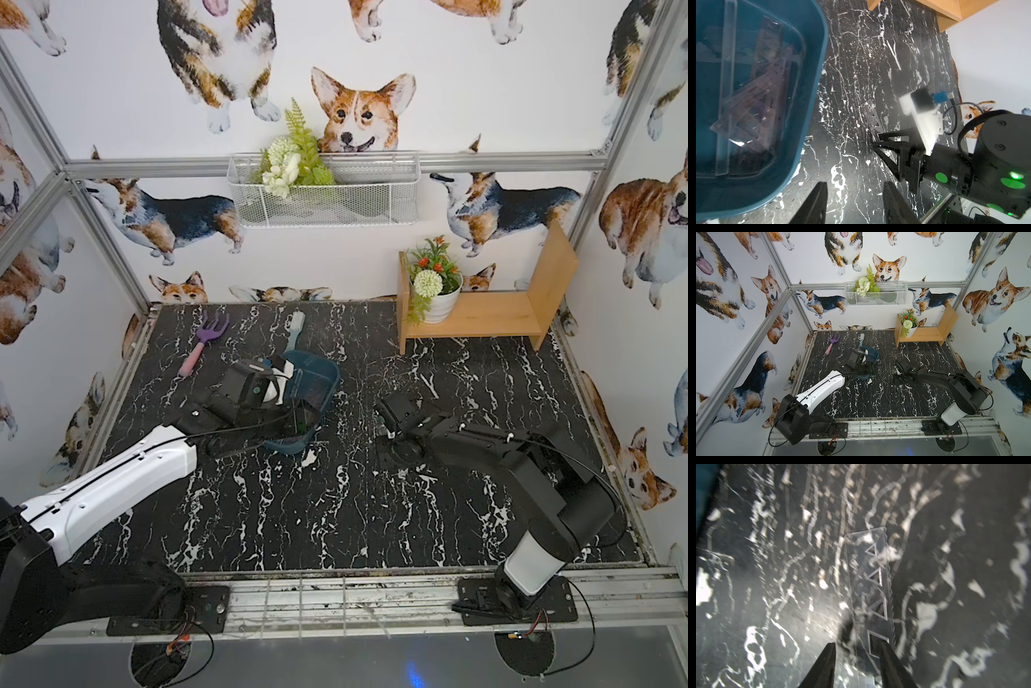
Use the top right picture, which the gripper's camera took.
Q1. How much approach distance remains between the fingertips and the storage box located at (x=800, y=139)?
A1. 0.065 meters

Q2. How much left-right adjustment before the fingers are lined up with the storage box located at (x=800, y=139)?
A2. Left: 0.064 meters

